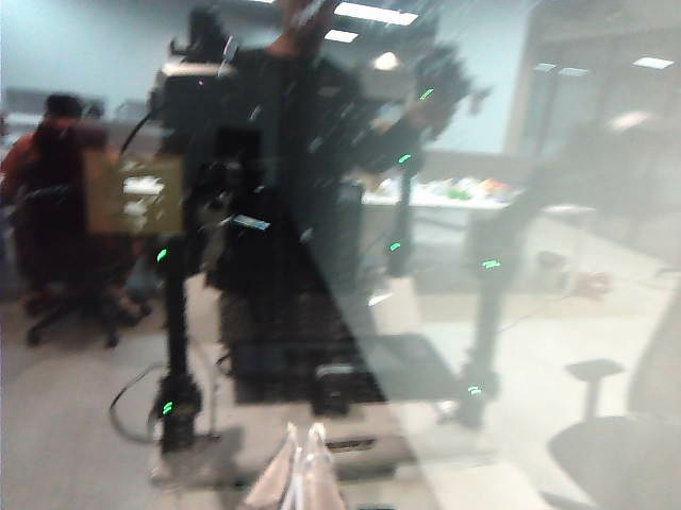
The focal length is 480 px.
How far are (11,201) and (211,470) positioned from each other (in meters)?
2.533

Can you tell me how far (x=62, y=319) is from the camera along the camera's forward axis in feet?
9.345

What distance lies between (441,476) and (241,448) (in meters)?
0.393

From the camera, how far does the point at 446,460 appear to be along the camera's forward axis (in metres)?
0.987

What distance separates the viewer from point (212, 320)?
128.5cm

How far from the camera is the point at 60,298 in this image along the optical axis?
2.837 m

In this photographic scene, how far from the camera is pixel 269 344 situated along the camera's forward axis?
1.239 meters

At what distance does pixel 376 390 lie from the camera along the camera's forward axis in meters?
1.125

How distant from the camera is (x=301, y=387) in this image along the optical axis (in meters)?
1.088

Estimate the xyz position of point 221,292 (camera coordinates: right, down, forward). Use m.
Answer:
(-0.355, 0.102, 1.344)

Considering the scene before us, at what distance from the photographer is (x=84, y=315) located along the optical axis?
2.881 meters

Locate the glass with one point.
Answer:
[341, 267]

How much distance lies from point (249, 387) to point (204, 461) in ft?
0.759

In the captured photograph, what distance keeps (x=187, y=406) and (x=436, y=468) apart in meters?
0.498

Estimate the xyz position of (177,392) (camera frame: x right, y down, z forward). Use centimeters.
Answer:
(-30.5, 24.2, 85.9)
